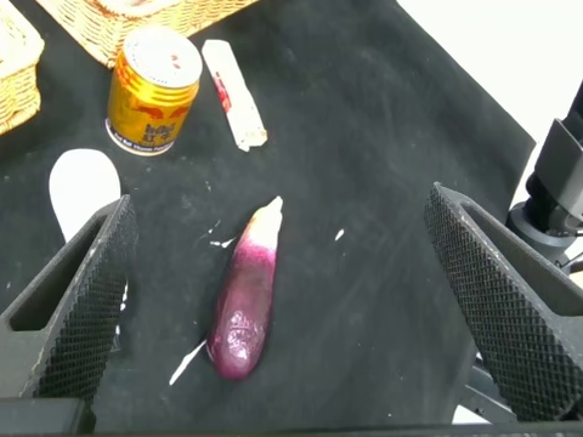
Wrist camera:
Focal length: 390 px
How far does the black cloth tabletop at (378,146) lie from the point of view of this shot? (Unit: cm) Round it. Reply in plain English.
It's roughly 51 centimeters from the lens.
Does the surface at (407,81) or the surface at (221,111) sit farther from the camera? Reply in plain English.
I think the surface at (407,81).
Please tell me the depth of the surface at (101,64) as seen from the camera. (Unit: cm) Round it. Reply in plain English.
Depth: 35 centimeters.
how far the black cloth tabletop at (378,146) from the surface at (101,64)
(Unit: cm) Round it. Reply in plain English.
Estimated: 33 centimeters.
